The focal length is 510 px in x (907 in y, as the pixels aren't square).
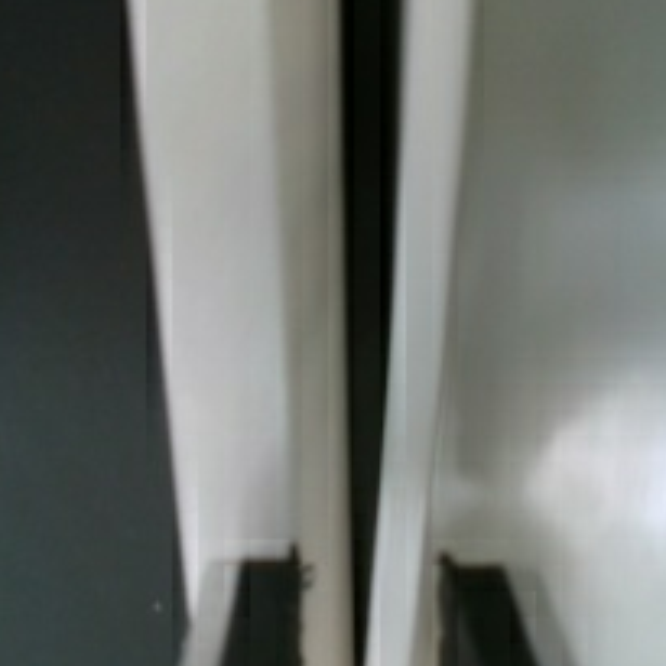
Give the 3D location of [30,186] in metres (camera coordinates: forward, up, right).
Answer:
(0.119, 0.019, -0.070)

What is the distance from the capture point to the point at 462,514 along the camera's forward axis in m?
0.114

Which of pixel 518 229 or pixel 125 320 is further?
pixel 125 320

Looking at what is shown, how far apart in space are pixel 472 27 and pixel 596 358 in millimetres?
42

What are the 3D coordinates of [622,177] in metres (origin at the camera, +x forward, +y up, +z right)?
(0.080, 0.014, 0.045)

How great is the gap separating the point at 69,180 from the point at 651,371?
119mm

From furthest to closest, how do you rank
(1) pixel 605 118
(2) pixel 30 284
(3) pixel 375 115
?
(2) pixel 30 284 → (3) pixel 375 115 → (1) pixel 605 118

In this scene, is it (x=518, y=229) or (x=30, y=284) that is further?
(x=30, y=284)

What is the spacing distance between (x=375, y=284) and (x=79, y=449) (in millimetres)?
81

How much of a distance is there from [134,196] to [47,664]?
0.098 m

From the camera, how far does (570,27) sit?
78 mm

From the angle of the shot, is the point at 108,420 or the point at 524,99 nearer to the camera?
the point at 524,99

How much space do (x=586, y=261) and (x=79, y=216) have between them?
0.106 metres

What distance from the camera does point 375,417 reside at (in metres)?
0.114

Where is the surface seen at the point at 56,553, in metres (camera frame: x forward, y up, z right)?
(0.145, -0.035, -0.077)

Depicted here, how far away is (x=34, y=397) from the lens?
0.134 meters

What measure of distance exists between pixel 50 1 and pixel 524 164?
97 millimetres

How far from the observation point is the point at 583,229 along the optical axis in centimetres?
9.1

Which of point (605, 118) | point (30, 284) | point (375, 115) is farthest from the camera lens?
point (30, 284)

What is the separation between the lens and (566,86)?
0.267 feet

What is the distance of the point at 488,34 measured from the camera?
0.297ft

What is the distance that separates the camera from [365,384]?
0.372 feet

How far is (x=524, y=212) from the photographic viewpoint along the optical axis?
96 mm
